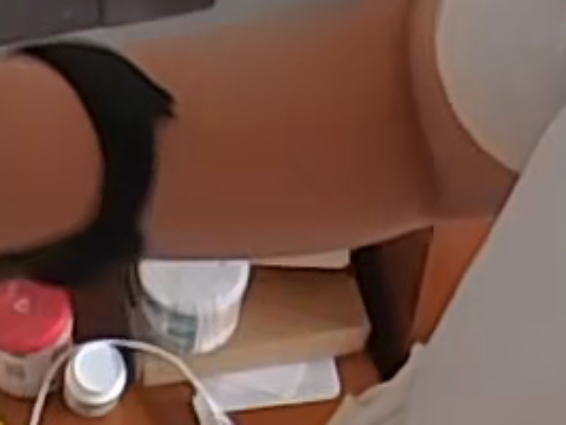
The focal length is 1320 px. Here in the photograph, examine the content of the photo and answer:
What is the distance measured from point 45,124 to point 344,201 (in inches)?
4.84

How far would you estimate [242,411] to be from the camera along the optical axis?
1.077 m

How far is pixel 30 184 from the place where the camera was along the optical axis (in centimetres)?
33.6

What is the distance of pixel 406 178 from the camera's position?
44.6cm

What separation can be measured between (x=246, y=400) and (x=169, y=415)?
65 millimetres

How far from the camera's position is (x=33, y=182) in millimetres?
336

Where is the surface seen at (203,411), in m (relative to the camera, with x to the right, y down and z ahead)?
(-0.065, 0.162, 1.077)

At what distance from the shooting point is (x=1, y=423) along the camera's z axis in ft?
3.370

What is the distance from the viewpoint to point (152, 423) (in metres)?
1.063

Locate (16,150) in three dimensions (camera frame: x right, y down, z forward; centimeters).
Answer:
(-6.8, -1.6, 33.1)

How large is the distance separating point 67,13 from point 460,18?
0.553 metres

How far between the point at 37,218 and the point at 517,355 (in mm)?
141

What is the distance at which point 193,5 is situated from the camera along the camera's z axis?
37.40 inches

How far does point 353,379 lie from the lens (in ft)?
3.624

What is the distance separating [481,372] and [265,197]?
0.159 metres

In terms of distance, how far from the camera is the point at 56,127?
0.342m

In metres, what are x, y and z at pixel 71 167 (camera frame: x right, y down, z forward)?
(-0.055, -0.012, 0.343)
